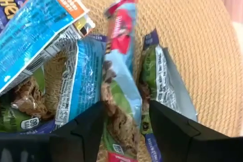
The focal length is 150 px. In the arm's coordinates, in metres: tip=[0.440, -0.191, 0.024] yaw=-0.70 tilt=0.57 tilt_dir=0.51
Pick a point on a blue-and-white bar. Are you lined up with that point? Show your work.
Blue-and-white bar: at (79, 81)
Where the gripper would land: (128, 108)
Offset right in the image ≈ -0.036 m
Offset up in the image ≈ 0.019 m
Image right, in the arm's axes = (cos(yaw), sin(yaw)) = (cos(-0.70), sin(-0.70)) = (0.765, -0.644)
Image up, in the arm's axes = (-sin(yaw), cos(yaw)) = (0.644, 0.765)
Move = offset right × image right + offset up × image up = -0.036 × (0.765, -0.644) + 0.019 × (0.644, 0.765) = (-0.015, 0.038) m
New position = tip + move = (0.440, -0.191) + (-0.015, 0.038) = (0.425, -0.153) m
Length of the move = √((-0.015)² + 0.038²) = 0.041 m
Lined up (within 0.02 m)? 0.041 ≥ 0.02, so no
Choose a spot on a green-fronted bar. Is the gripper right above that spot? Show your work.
Green-fronted bar: at (160, 77)
Where the gripper would land: (128, 108)
Offset right in the image ≈ 0.024 m
Offset up in the image ≈ 0.023 m
Image right, in the arm's axes = (cos(yaw), sin(yaw)) = (cos(-0.70), sin(-0.70)) = (0.765, -0.644)
Image up, in the arm's axes = (-sin(yaw), cos(yaw)) = (0.644, 0.765)
Move = offset right × image right + offset up × image up = 0.024 × (0.765, -0.644) + 0.023 × (0.644, 0.765) = (0.033, 0.002) m
New position = tip + move = (0.440, -0.191) + (0.033, 0.002) = (0.473, -0.189) m
Length of the move = √(0.033² + 0.002²) = 0.033 m
Lined up (within 0.02 m)? 0.033 ≥ 0.02, so no
